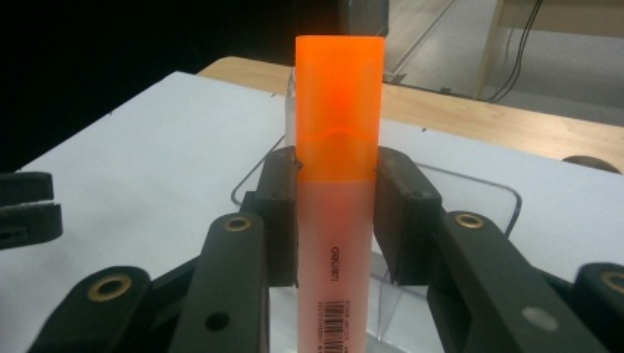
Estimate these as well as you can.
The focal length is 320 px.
The estimated depth of pixel [147, 171] from the camera is 0.350 m.
The estimated depth of pixel [311, 140] from the camera is 0.095 m.
The estimated depth of pixel [561, 159] from the camera is 0.314 m.
The estimated depth of pixel [548, 30] from the camera is 1.192 m.
The estimated depth of pixel [256, 166] from the camera is 0.333 m.
The estimated depth of pixel [483, 19] from the camera is 2.131 m.
Taking depth into account, pixel [561, 159] and pixel [211, 99] are 0.416 m apart.
In this image, the depth of pixel [211, 99] is roughly 0.441 m.
